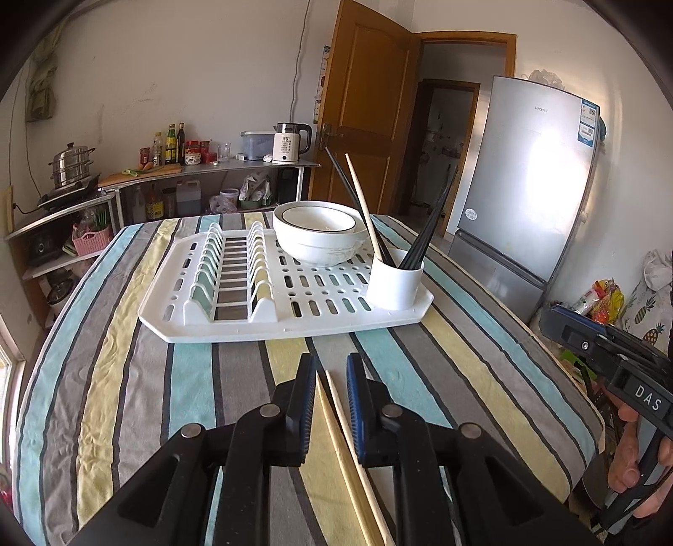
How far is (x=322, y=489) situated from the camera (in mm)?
153

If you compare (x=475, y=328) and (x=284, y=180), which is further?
(x=284, y=180)

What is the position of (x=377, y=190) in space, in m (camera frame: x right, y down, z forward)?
(0.333, -0.798, 1.855)

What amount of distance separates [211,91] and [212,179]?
60.9 cm

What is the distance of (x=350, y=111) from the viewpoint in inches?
52.66

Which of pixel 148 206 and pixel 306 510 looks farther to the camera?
pixel 148 206

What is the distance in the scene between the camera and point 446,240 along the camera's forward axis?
2.92 meters

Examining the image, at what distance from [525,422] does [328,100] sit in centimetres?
166.1

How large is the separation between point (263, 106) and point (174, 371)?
1757 millimetres

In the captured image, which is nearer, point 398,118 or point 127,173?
point 127,173

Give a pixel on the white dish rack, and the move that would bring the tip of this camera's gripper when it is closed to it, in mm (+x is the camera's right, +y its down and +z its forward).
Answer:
(252,327), offset (-88, 2, 140)

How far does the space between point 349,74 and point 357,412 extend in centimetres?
176.4

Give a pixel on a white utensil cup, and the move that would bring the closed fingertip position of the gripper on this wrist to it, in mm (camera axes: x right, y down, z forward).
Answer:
[395,285], offset (77, -45, 185)

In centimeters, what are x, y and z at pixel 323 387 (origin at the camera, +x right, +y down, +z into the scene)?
(-1.0, 8.9, 23.6)

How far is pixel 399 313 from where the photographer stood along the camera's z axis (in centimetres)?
33.0

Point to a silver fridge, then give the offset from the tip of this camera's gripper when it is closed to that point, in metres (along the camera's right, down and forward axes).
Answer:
[525,184], offset (0.730, -0.453, 0.584)

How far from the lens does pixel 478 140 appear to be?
2.12 meters

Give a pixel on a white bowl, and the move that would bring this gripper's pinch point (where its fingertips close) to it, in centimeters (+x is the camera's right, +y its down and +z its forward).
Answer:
(319, 234), offset (-1.9, -11.4, 20.9)

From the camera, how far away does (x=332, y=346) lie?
0.28 meters

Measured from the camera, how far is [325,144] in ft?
4.58

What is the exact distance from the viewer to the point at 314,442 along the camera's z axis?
7.32 inches
